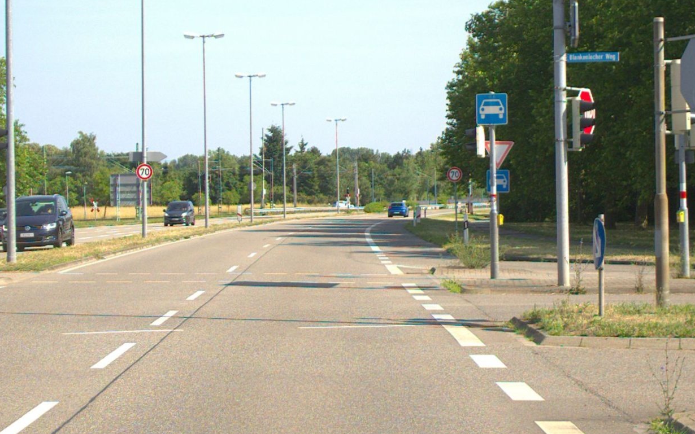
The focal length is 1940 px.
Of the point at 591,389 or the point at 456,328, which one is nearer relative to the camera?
the point at 591,389

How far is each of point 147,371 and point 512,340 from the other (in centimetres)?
547

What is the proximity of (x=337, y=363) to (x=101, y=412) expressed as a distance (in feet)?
15.7

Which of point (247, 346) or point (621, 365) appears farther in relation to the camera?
point (247, 346)

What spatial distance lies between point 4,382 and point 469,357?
16.9 ft

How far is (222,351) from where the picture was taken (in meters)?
19.4

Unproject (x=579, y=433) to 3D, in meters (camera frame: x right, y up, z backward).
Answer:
(1.55, -1.44, -13.00)

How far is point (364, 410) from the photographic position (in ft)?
46.6

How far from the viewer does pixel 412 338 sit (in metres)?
21.4

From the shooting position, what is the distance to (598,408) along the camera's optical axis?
14483 mm

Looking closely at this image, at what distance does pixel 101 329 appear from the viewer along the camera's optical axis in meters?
22.3

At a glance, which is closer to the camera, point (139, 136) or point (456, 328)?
point (456, 328)

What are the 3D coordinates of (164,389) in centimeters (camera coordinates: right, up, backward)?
(-147, -139, -1558)

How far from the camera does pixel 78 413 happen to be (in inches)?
540

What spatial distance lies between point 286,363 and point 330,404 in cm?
368

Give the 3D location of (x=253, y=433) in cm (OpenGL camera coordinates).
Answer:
(-61, -141, -1269)

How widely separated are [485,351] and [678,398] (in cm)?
452

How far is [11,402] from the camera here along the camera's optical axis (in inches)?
567

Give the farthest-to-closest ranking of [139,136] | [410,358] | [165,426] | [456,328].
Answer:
[139,136], [456,328], [410,358], [165,426]

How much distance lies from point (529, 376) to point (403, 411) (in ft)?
10.0

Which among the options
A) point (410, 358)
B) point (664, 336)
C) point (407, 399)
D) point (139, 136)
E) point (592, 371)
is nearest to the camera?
point (407, 399)

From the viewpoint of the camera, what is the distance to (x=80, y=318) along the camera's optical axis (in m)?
24.6

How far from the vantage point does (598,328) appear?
68.6 ft
